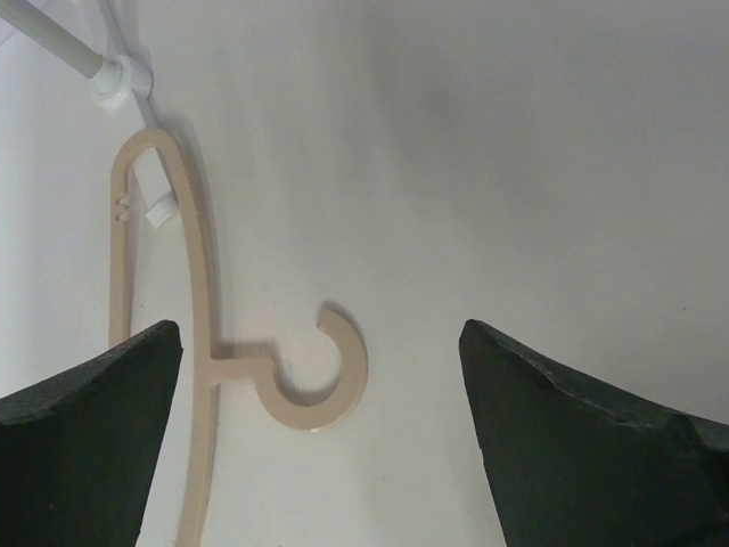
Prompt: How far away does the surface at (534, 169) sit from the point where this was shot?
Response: 29.9 cm

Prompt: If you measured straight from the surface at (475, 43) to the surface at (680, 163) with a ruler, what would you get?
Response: 14.8 cm

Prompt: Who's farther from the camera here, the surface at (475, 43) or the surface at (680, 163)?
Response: The surface at (475, 43)

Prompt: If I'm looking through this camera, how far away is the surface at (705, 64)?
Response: 27.7 cm

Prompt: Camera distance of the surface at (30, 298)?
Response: 46.5 cm

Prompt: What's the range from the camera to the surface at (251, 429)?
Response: 32.9 cm

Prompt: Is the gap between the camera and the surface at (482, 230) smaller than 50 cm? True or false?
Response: True

